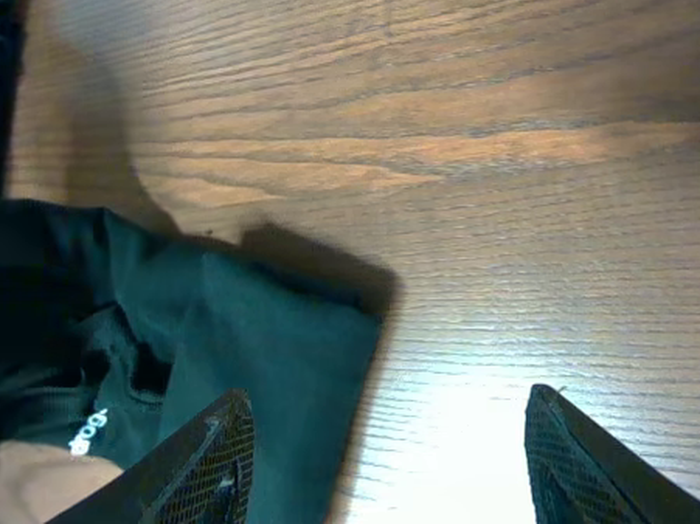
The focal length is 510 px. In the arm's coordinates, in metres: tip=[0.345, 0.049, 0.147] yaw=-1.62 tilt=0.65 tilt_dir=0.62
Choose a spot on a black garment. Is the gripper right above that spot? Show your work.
Black garment: pixel (72, 317)
Going straight down, the gripper lands at: (530, 339)
Offset right in the picture: about -0.268 m
Offset up in the picture: about 0.002 m
Picture right, in the arm's axes = (cos(yaw), sin(yaw)) = (cos(-1.62), sin(-1.62)) = (-0.049, -0.999)
Picture up, in the arm's axes = (-sin(yaw), cos(yaw)) = (0.999, -0.049)
Move = offset right * picture right + offset up * picture up = -0.268 * (-0.049, -0.999) + 0.002 * (0.999, -0.049) = (0.015, 0.268) m
Target = tip + move = (0.345, 0.049) + (0.015, 0.268) = (0.360, 0.317) m
Length of the move = sqrt(0.015^2 + 0.268^2) = 0.268 m
Lined up (within 0.02 m)? 0.268 >= 0.02, so no
